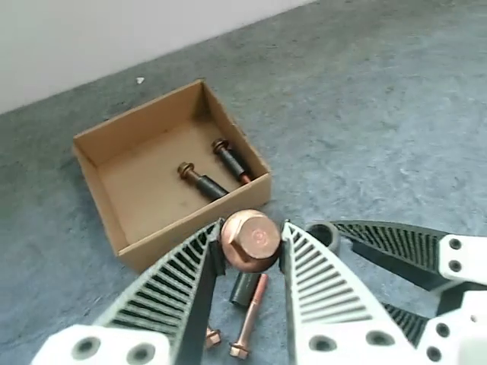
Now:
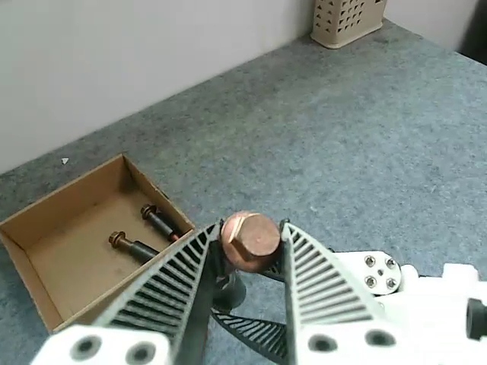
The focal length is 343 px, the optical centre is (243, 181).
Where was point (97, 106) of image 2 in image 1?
[178, 23]
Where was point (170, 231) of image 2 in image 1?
[241, 171]
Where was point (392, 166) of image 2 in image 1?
out of view
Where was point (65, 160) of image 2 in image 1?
[140, 80]
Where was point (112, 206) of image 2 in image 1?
[184, 135]
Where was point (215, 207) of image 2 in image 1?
[292, 153]
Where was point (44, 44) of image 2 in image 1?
out of view
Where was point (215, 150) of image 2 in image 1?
[299, 89]
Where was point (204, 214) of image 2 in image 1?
[278, 158]
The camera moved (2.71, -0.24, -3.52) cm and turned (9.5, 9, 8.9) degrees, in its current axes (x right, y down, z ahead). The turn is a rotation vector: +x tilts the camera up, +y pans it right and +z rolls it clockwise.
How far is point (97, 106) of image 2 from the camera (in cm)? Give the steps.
Same point in image 1: (178, 23)
Lens distortion: small
Without the rotation = (178, 23) rotated by (-9.5, -9, -8.9) degrees = (106, 97)
Parallax in x = 106 - 97 = 9 px, too small to triangulate
Depth by eye ~ 49.8 cm
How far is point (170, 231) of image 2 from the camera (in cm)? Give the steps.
Same point in image 1: (241, 171)
Lens distortion: small
Without the rotation = (241, 171) rotated by (-9.5, -9, -8.9) degrees = (189, 233)
Parallax in x = 189 - 170 = 19 px
Pixels from centre = 189 - 243 = -54 px
Depth = (focal length * move right - pixels from centre * move ahead) / parallax = (343 * 2.71 - (-54) * (-3.52)) / 19 = (929.53 - 190.08) / 19 = 739.45 / 19 = 38.9 cm
